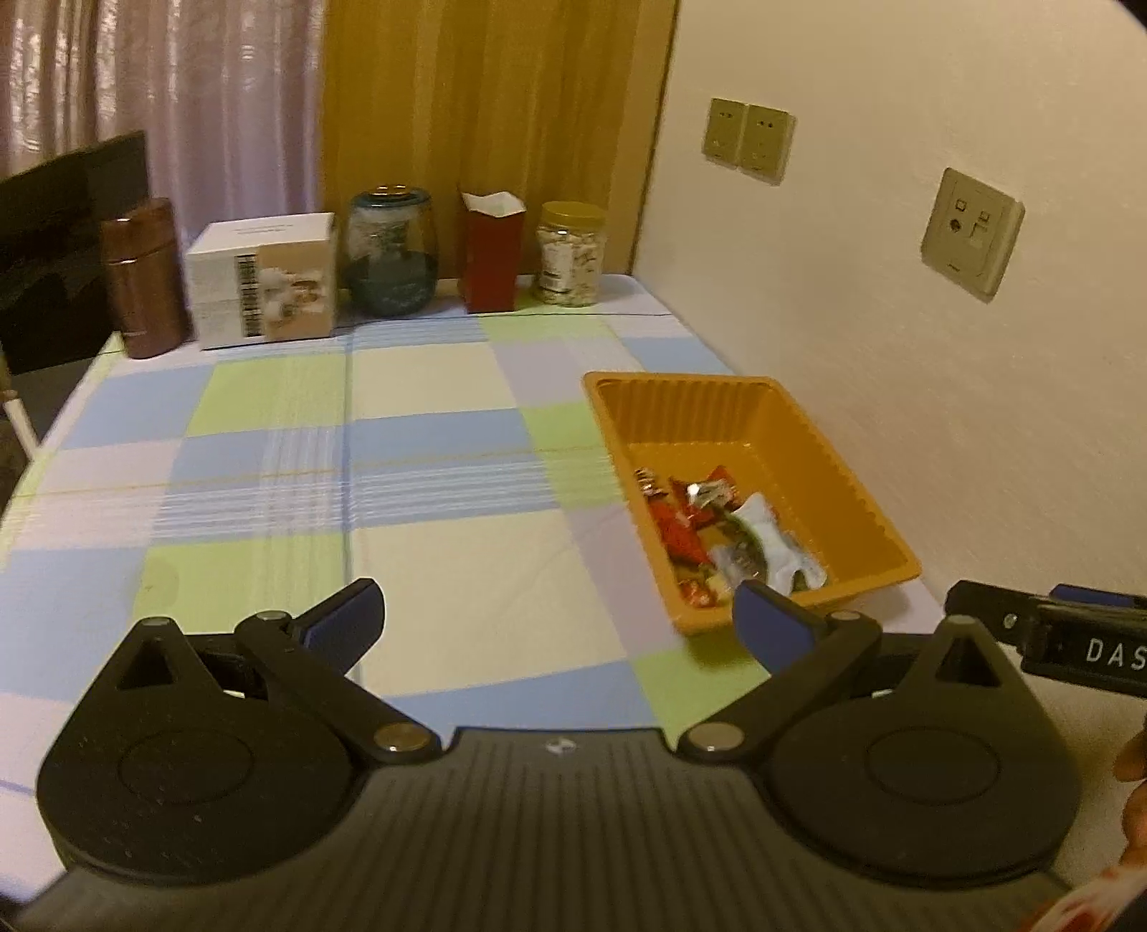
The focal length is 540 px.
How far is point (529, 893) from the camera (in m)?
0.04
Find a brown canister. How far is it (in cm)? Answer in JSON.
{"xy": [142, 277], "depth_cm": 48.3}
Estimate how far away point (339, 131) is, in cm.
58.7
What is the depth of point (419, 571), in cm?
36.9
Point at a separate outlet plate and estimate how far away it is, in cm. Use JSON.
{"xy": [972, 231], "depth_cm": 30.5}
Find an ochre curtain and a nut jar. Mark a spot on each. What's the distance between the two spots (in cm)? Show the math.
Ochre curtain: at (495, 101), depth ≈ 63.0 cm
Nut jar: at (570, 253), depth ≈ 69.5 cm
Gap across the image ≈ 24.4 cm
Depth gap = 69.5 - 63.0 = 6.5 cm
Total distance = √(gap across the image² + depth gap²) = √(24.4² + 6.5²) = 25.3 cm
